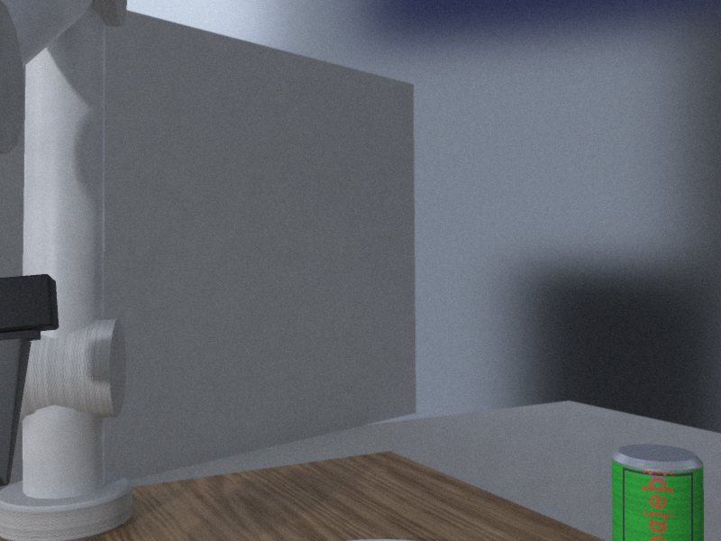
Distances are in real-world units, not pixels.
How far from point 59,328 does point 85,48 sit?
27.5 cm

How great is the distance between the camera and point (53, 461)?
2.380 ft

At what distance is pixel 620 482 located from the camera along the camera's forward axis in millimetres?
472

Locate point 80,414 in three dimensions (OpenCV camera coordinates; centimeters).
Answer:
(-26.6, 13.6, 73.6)

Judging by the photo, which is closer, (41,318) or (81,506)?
(41,318)

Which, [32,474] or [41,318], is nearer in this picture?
[41,318]

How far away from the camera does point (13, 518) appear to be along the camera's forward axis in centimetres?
70.4

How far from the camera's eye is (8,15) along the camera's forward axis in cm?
50.4

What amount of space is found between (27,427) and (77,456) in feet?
0.180

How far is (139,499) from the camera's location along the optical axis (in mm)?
836

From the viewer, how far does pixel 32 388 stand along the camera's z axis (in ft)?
2.342

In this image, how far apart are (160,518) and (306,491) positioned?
0.165 metres

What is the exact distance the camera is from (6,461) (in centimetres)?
45.1

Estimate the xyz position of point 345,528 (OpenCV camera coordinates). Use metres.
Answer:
(-0.014, 0.246, 0.739)

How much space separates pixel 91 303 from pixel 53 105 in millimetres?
193

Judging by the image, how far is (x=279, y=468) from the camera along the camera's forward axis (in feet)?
3.150

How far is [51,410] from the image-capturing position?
725mm

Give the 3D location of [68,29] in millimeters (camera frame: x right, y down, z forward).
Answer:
(-283, -234, 754)

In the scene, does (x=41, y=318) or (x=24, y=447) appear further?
(x=24, y=447)

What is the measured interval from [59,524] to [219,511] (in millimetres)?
159

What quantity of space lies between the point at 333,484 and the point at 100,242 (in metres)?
0.375
